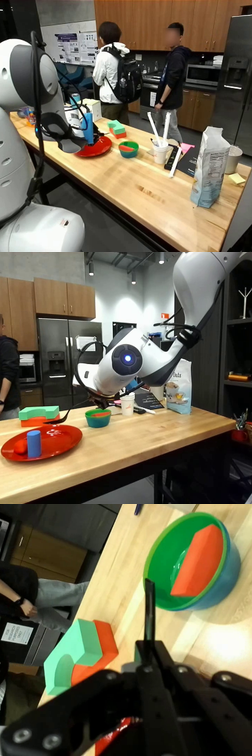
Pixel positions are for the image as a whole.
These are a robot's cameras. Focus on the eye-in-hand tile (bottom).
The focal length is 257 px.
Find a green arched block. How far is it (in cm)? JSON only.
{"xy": [91, 644], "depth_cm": 43.1}
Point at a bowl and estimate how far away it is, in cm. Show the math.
Position in the image: (165, 571)
Edge pixels: (172, 522), (210, 607)
Apparent span = √((210 - 172)² + (607 - 522)²) = 93 px
Actual span ≈ 12.2 cm
Depth = focal length · actual span / apparent span = 257 · 12.2 / 93 = 33.7 cm
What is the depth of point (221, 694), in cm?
10.0
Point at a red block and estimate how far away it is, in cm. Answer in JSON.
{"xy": [107, 642], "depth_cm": 45.8}
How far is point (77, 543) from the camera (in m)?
2.427
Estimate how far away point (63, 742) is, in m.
0.084
